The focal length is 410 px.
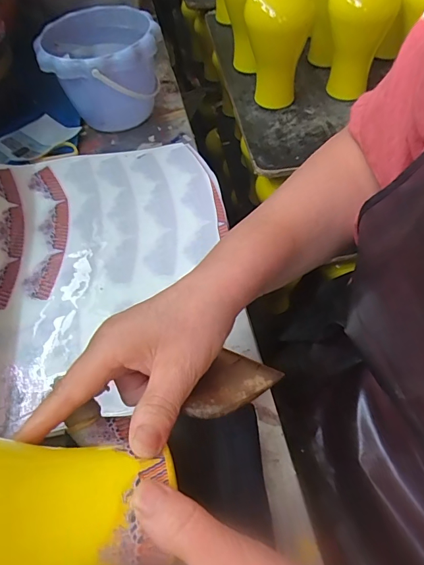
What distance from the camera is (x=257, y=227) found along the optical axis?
0.290 meters

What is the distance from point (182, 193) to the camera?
488mm

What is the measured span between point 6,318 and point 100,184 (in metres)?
0.202

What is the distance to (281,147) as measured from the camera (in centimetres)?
65.5

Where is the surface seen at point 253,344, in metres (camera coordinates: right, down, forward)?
(0.038, 0.056, 0.374)

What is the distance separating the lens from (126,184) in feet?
1.668

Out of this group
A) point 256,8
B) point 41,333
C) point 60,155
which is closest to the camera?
point 41,333

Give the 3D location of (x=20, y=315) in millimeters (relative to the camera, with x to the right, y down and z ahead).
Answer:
(-187, 32, 403)

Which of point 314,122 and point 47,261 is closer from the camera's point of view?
point 47,261

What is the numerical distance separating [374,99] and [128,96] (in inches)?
12.55

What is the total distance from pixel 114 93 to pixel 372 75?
51.0 centimetres

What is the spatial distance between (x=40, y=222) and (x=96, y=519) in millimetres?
367

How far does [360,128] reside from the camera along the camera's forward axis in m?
0.329

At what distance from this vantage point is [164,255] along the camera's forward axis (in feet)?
1.419

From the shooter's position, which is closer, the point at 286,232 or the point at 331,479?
the point at 286,232

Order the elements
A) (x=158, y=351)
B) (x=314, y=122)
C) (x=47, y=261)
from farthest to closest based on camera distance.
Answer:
(x=314, y=122) > (x=47, y=261) > (x=158, y=351)

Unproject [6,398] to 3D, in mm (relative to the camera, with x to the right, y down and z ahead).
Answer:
(-178, 101, 357)

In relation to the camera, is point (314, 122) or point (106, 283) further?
point (314, 122)

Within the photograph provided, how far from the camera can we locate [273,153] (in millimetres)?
647

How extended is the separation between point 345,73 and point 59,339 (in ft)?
2.070

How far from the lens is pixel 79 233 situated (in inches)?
18.15

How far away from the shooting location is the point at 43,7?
63.2 centimetres

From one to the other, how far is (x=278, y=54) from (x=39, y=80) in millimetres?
388
